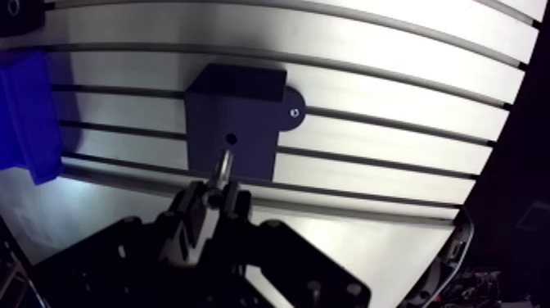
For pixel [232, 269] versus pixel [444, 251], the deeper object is pixel [444, 251].
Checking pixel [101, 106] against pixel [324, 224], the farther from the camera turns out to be pixel [324, 224].
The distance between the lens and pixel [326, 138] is 12.6 in.
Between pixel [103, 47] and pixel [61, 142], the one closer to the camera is pixel [103, 47].
